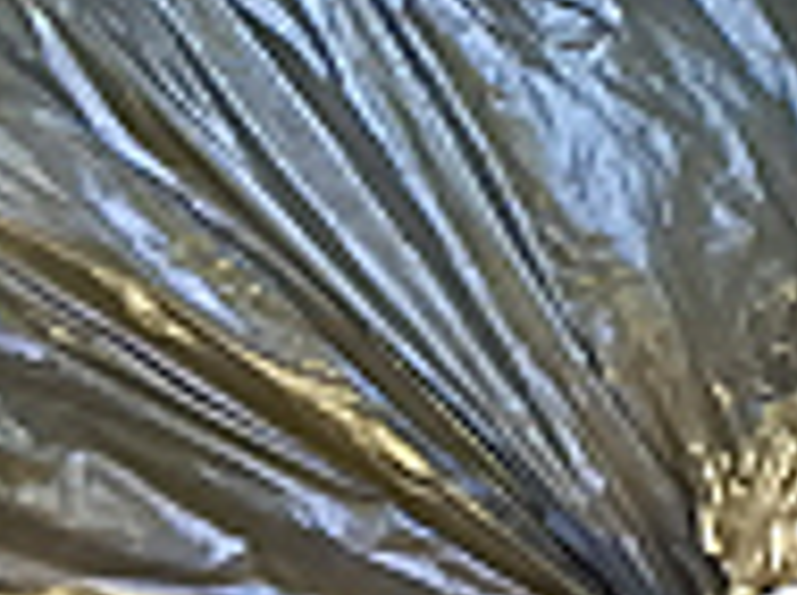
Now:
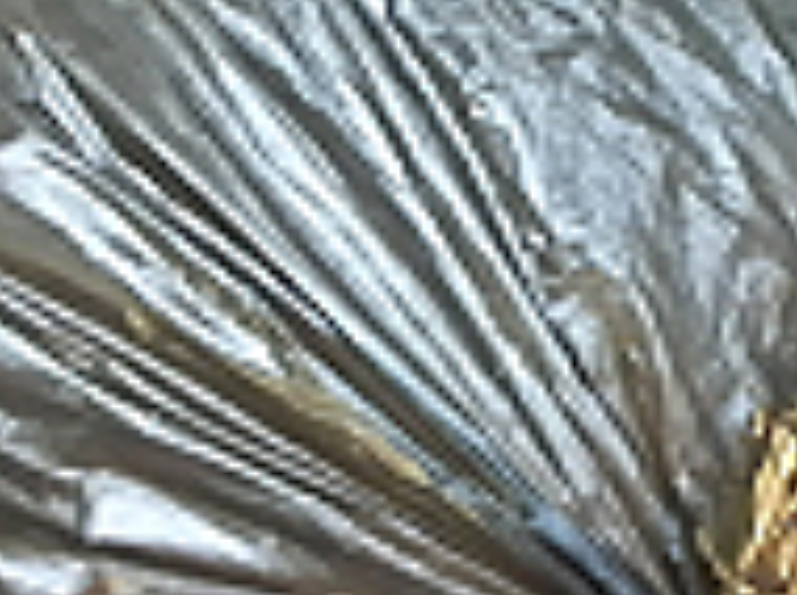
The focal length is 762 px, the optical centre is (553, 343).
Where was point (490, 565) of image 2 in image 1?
moved
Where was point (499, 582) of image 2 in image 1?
moved
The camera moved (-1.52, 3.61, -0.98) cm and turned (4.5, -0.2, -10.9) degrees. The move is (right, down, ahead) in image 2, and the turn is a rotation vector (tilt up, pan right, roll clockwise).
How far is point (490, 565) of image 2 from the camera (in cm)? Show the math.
Match in image 1: it moved, so can't triangulate
Depth by eye: about 12.4 cm
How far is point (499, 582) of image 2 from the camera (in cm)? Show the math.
Match in image 1: it moved, so can't triangulate
Depth by eye: about 12.4 cm
